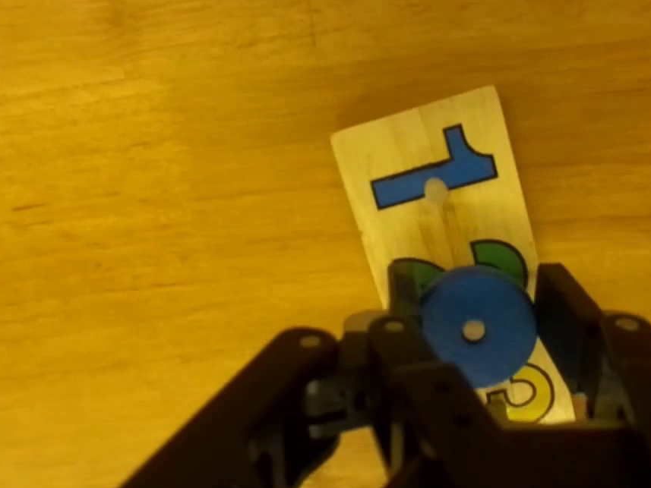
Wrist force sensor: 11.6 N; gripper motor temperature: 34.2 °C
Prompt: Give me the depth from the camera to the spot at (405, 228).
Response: 19 cm

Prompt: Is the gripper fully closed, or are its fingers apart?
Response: Fingers apart, around an object

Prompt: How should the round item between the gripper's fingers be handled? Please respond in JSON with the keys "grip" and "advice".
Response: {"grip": "gentle but secure, on opposite sides of the rim", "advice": "Keep it level and move it slowly to avoid knocking the board beneath it."}

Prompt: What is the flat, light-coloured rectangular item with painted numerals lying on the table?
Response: A wooden number board

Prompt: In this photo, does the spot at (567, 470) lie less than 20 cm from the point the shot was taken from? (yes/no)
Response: Yes

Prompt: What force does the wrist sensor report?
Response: 11.6 N

